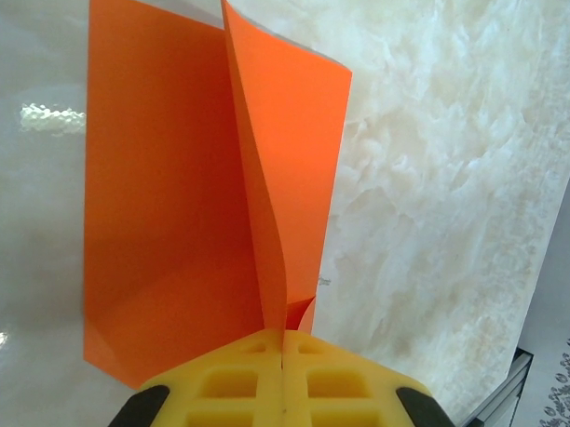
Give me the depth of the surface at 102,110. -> Estimated at 8.9cm.
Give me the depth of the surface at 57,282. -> Estimated at 9.3cm.
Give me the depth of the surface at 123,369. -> Estimated at 11.1cm.
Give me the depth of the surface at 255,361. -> Estimated at 7.3cm.
